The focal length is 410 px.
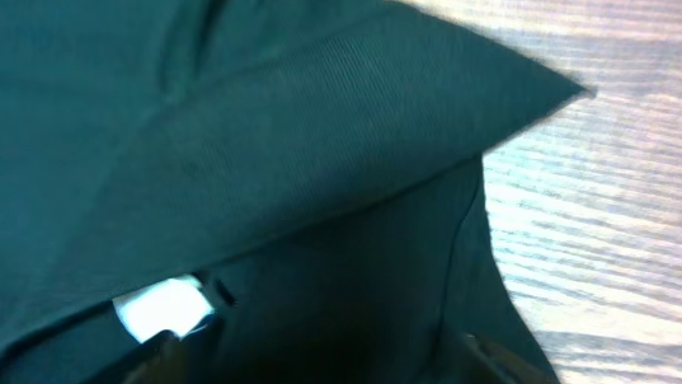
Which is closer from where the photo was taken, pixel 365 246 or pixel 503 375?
pixel 503 375

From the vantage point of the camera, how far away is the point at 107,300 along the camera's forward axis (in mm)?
131

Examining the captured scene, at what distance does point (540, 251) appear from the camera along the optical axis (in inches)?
5.77

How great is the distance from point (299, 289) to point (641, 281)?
116 millimetres

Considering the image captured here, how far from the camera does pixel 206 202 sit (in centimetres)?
13.5

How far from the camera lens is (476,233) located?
0.144 metres

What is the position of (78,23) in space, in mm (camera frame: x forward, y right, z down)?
(152, -100, -64)

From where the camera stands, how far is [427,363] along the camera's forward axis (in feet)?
0.437

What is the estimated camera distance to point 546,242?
147 mm

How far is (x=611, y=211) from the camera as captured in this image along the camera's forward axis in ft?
0.484

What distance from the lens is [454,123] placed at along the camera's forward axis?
140 mm

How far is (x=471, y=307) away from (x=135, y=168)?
0.125 meters

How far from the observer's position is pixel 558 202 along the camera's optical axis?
149mm

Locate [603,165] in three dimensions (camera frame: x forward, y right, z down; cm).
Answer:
(15.0, 9.3, -0.9)

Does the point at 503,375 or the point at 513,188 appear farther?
the point at 513,188

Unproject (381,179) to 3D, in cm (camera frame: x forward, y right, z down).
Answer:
(13.7, 1.3, -0.4)

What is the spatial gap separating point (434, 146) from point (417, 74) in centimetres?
2.5

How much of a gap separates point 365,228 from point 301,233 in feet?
0.069

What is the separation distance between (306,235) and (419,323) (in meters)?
0.047

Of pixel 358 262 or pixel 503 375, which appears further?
pixel 358 262
